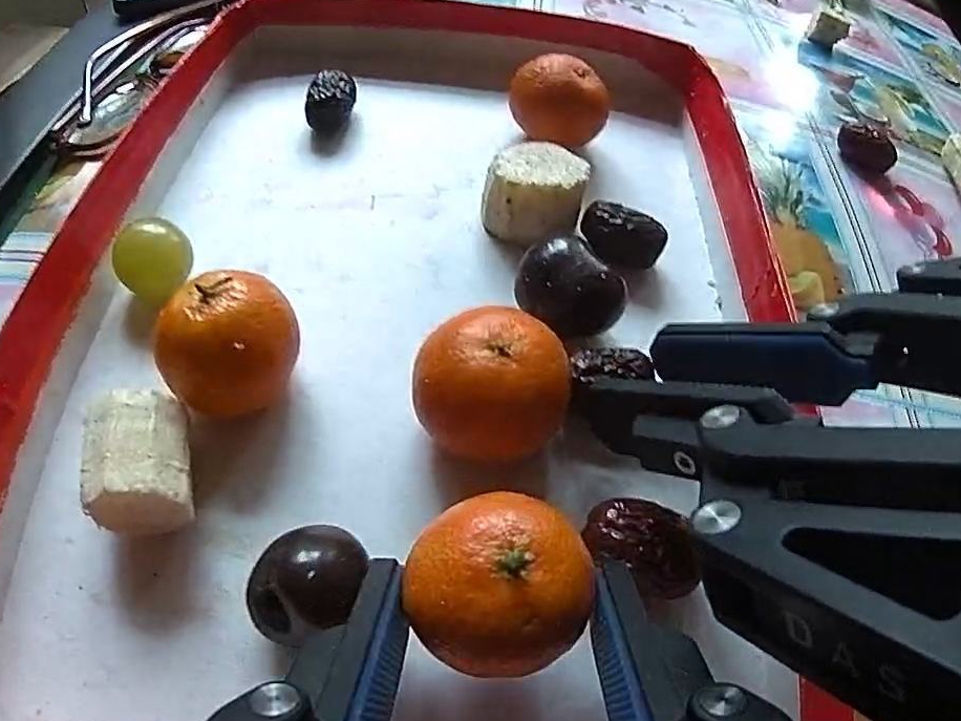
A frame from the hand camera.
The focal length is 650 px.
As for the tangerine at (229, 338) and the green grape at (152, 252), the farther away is the green grape.
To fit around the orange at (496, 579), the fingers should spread 3 cm.
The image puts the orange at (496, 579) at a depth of 10 cm.
